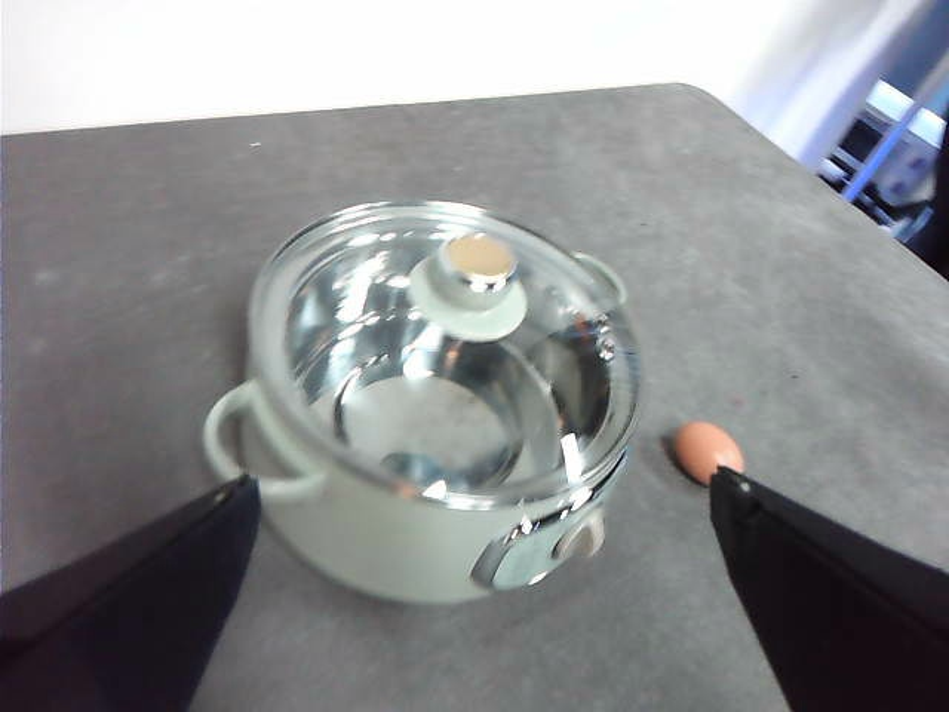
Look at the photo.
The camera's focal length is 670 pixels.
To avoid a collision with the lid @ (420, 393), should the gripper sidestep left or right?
right
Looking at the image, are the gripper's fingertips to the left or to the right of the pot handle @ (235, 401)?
right
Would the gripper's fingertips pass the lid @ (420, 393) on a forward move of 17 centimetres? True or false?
False.
